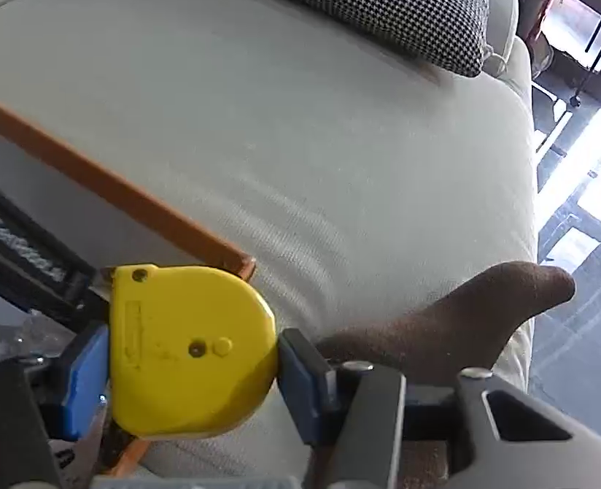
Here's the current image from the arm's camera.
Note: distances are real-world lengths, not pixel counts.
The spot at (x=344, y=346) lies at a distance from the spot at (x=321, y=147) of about 0.193 m.
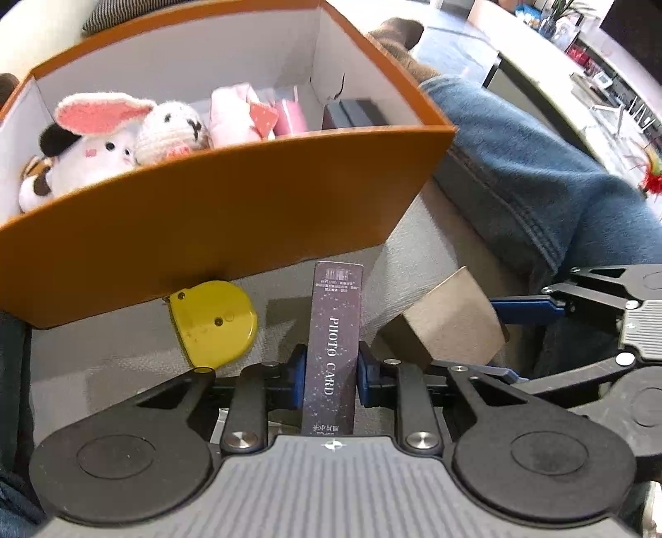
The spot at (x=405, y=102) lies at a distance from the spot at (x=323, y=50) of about 0.129 m.
